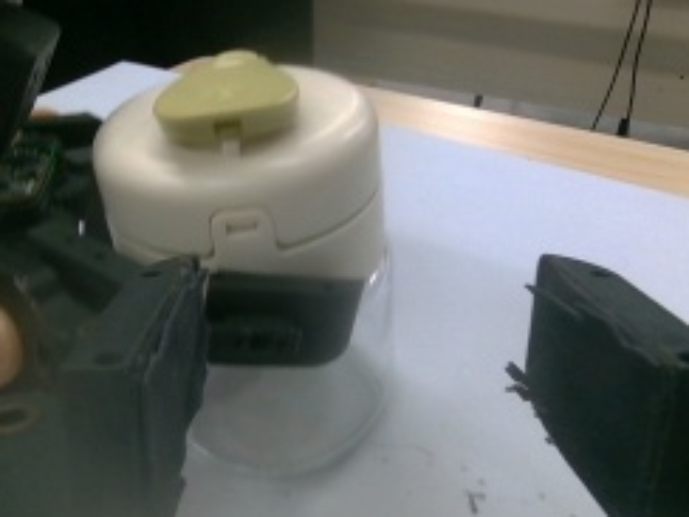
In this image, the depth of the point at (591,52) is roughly 135cm.
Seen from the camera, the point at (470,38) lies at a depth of 148cm.
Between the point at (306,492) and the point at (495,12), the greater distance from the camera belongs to the point at (495,12).
